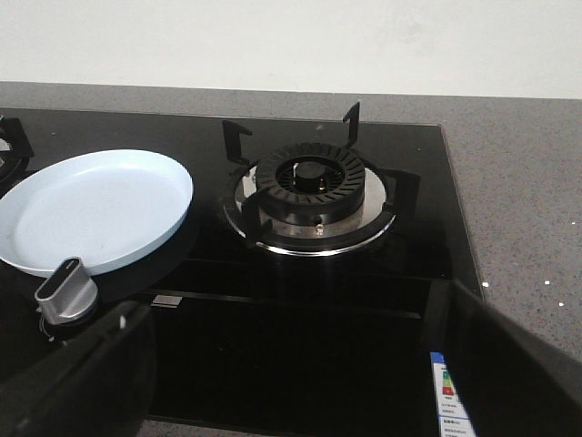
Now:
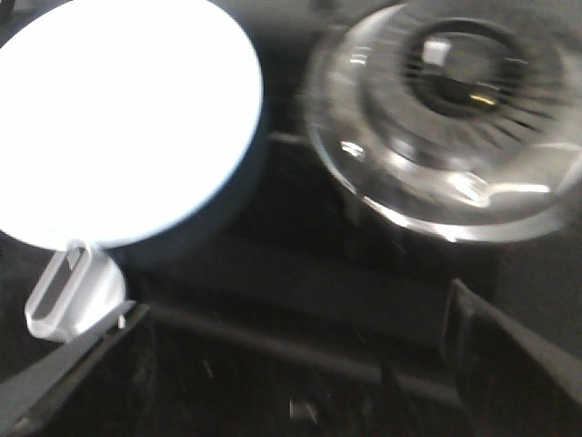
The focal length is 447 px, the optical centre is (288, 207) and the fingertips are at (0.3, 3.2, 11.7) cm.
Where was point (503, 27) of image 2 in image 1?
[329, 157]
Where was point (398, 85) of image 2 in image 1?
[275, 181]
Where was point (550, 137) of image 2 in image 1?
[364, 197]
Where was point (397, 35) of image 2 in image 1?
[272, 162]
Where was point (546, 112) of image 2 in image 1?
[360, 182]
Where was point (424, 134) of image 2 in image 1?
[290, 201]
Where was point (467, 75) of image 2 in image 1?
[312, 175]
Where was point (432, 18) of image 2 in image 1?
[290, 156]
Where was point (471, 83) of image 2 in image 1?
[315, 178]
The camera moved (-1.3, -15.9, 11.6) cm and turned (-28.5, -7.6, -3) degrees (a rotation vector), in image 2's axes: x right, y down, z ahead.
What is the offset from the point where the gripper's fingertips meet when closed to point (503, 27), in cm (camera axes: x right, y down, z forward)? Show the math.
In image 1: (329, 157)
Lens distortion: small
Corrected for the turn = (329, 157) rotated by (28.5, 7.6, 3) degrees = (417, -105)
Disparity in y = -105 - 27 = -132 px
Pixels from centre = -105 - 207 = -312 px
Depth = (focal length * move down - pixels from centre * move ahead) / disparity = (447 * (-15.9) - (-312) * 11.6) / (-132) = (-7107.3 - (-3619.2)) / (-132) = -3488.1 / (-132) = 26.4 cm
Right of the camera ≈ 12.6 cm
Down from the camera ≈ -10.5 cm
Offset = (right, down, depth) - fingertips = (12.6, -10.5, 26.4) - (0.3, 3.2, 11.7) = (12.3, -13.7, 14.7) cm
Is that point where the fingertips would close? no
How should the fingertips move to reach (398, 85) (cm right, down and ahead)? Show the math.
In image 1: (275, 181)
Lens distortion: small
Corrected for the turn = (275, 181) rotated by (28.5, 7.6, 3) degrees = (347, -71)
Disparity in y = -71 - 85 = -156 px
Pixels from centre = -71 - 207 = -278 px
Depth = (focal length * move down - pixels from centre * move ahead) / disparity = (447 * (-15.9) - (-278) * 11.6) / (-156) = (-7107.3 - (-3224.8)) / (-156) = -3882.5 / (-156) = 24.9 cm
Right of the camera = (x - centre x) * depth / focal length = (398 - 288) * 24.9 / 447 = 6.1 cm
Down from the camera = (y - centre y) * depth / focal length = (85 - 207) * 24.9 / 447 = -6.8 cm
Offset = (right, down, depth) - fingertips = (6.1, -6.8, 24.9) - (0.3, 3.2, 11.7) = (5.8, -10.0, 13.2) cm
Is that point where the fingertips would close? no
